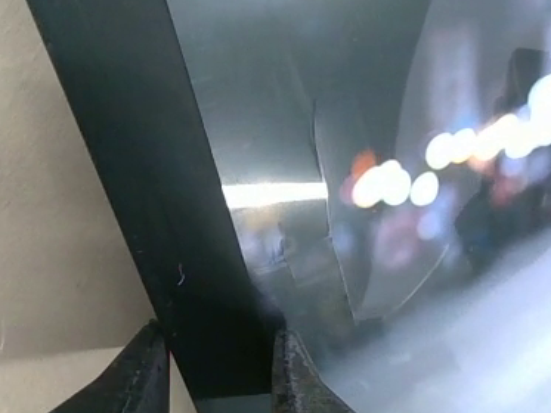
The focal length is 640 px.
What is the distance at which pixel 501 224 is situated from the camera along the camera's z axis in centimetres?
16.1

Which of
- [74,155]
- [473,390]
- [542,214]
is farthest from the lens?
[473,390]

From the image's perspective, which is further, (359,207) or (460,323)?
(460,323)

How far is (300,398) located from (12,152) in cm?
7.1

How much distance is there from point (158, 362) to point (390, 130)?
6.8 centimetres

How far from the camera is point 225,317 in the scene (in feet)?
0.474

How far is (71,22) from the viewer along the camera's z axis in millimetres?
109

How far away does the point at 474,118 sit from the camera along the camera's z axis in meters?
0.143

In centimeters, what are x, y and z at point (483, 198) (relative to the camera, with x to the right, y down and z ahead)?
(5.0, -0.2, 15.4)

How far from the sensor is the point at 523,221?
16.3 centimetres

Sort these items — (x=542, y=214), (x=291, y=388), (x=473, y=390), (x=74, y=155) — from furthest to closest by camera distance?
1. (x=473, y=390)
2. (x=542, y=214)
3. (x=74, y=155)
4. (x=291, y=388)

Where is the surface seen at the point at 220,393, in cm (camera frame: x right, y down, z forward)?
(-1.4, 4.6, 15.4)

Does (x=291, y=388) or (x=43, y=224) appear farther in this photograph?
(x=43, y=224)

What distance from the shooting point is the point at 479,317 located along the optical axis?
6.85 inches

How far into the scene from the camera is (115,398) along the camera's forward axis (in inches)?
3.75

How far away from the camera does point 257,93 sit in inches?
4.89

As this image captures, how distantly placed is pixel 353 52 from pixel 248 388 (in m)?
0.084

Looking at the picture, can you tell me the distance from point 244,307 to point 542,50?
0.286 ft

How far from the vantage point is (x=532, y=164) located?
0.510 feet

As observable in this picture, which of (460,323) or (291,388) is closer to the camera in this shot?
(291,388)

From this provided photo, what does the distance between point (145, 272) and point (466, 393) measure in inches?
4.27

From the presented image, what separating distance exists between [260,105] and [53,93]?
3.9cm

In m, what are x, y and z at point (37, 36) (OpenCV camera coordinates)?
(-0.043, -0.030, 0.113)
